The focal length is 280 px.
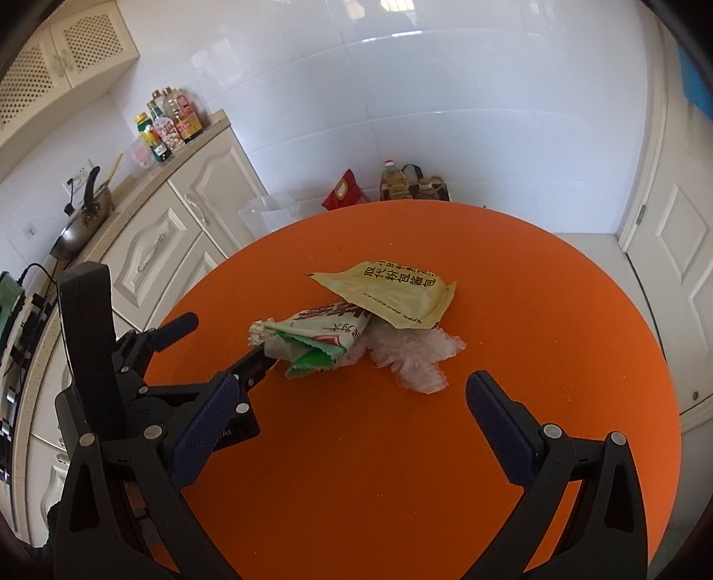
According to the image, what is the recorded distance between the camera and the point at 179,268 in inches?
29.25

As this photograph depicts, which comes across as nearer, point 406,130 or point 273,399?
point 273,399

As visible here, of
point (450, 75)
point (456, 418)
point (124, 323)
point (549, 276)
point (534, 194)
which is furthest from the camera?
point (534, 194)

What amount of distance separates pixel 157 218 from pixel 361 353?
2.563 ft

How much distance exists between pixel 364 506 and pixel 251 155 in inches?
47.45

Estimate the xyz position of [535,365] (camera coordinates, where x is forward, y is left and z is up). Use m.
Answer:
(0.150, -0.125, -0.048)

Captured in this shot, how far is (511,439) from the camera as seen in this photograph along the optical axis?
69 millimetres

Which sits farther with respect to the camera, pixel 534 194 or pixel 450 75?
pixel 534 194

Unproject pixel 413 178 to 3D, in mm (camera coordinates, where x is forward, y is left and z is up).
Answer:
(958, -238, 436)

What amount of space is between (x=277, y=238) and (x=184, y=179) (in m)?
0.68

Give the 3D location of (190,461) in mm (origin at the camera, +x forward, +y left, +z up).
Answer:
(64, 50, -52)

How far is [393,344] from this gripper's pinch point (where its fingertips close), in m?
0.05

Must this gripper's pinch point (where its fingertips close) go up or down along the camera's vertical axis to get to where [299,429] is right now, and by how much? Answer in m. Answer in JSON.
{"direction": "down", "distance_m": 0.058}

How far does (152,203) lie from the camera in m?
0.62

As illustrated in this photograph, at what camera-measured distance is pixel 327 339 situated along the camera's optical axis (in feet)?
0.54

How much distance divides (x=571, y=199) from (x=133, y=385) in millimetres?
1392

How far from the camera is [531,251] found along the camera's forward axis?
7.95 inches

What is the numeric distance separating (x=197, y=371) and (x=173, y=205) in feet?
2.32

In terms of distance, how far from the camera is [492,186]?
0.94m

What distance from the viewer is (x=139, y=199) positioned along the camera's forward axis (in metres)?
0.57

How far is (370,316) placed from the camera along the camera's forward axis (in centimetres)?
18.8

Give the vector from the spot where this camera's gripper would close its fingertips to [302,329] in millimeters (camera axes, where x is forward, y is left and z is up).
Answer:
(43, 31, 15)

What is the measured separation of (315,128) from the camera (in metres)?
0.89

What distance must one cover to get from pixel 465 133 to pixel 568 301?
0.89m

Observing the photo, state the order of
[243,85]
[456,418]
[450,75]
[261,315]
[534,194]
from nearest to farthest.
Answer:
[456,418], [261,315], [450,75], [243,85], [534,194]

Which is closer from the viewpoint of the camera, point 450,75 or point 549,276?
point 549,276

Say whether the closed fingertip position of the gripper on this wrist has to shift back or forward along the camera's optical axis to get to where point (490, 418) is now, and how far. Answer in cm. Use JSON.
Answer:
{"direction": "back", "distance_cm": 4.5}
